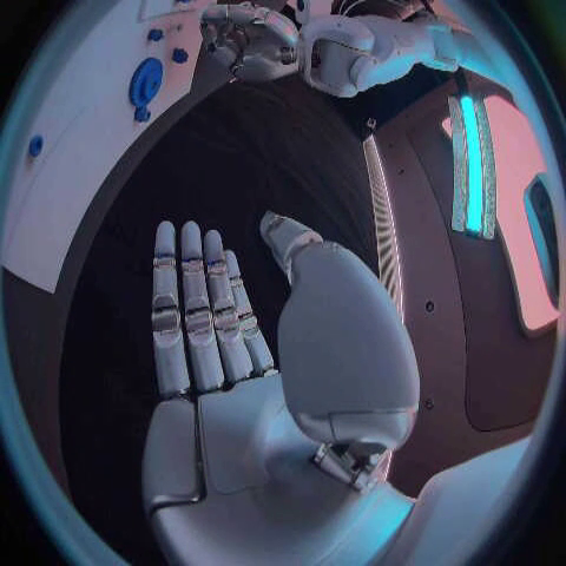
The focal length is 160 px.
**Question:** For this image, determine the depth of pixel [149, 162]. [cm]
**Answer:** Approx. 21.7cm.

